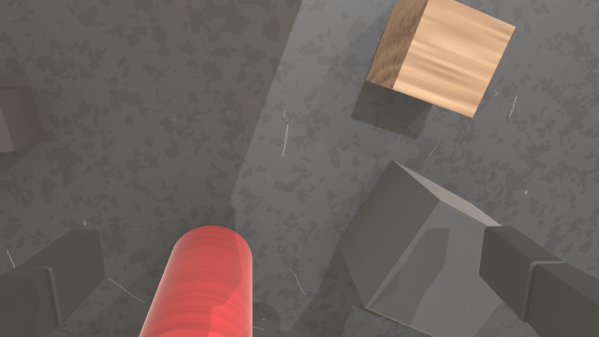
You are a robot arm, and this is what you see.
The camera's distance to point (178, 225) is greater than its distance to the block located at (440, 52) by 4.5cm.
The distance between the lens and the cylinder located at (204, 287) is 13.4cm.
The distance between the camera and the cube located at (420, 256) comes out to 13.7cm.
